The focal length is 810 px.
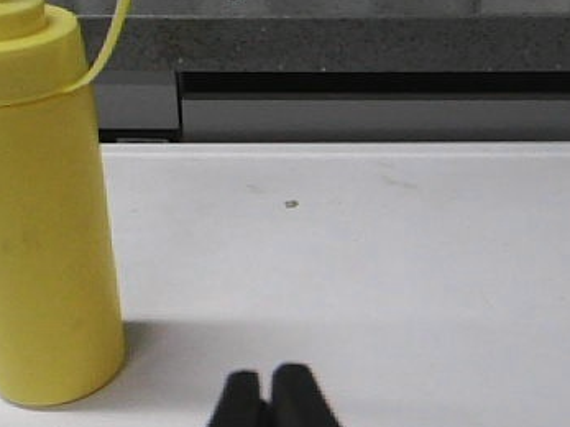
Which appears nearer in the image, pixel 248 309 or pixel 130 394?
pixel 130 394

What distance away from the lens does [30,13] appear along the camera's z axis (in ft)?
0.937

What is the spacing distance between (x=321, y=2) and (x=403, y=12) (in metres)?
0.060

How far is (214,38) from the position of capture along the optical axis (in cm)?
54.7

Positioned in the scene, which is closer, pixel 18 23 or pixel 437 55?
pixel 18 23

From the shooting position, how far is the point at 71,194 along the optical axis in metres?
0.310

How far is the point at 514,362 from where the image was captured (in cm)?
38.2

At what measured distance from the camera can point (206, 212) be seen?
0.507 m

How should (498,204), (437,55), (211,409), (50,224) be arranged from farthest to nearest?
1. (437,55)
2. (498,204)
3. (211,409)
4. (50,224)

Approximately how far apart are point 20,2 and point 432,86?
1.198 ft

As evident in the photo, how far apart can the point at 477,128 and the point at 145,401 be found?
34.5 centimetres

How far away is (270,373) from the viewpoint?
37.3 centimetres

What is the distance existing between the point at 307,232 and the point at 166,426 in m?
0.173

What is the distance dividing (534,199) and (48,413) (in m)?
0.323

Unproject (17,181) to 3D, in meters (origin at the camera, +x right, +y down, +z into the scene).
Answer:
(-0.098, -0.012, 0.295)

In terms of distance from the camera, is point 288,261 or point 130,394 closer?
point 130,394

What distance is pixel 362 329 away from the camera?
1.327 ft

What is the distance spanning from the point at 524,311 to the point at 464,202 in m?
0.113

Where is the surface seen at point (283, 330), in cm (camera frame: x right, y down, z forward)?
(-0.1, 5.9, 40.3)

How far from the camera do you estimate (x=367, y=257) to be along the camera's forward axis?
461 millimetres

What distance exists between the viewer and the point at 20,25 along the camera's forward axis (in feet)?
0.928

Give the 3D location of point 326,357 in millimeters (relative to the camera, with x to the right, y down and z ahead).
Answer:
(20, 68, 386)

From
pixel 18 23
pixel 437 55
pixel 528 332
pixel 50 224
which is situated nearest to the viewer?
pixel 18 23
